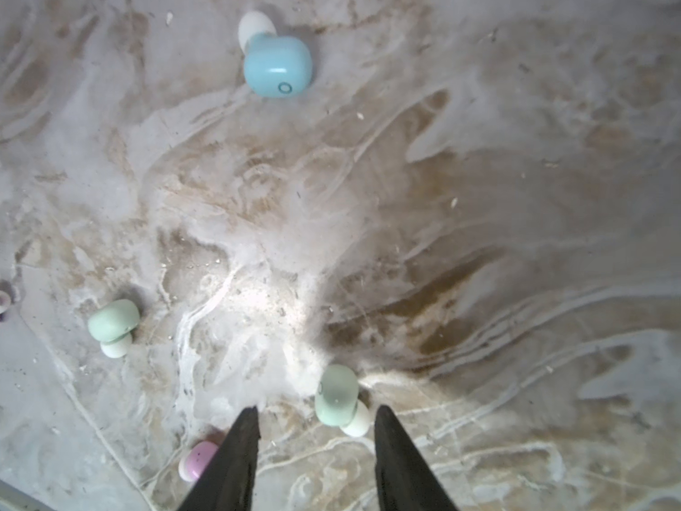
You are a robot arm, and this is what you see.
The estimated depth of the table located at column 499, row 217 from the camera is 100 millimetres.
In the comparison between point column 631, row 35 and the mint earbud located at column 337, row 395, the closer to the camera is point column 631, row 35.
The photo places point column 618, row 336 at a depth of 103 millimetres.
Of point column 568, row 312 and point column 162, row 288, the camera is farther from point column 162, row 288.
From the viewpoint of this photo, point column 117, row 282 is 132 millimetres away.
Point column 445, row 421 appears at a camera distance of 120 millimetres.
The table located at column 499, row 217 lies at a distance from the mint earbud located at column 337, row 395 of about 82 millimetres.
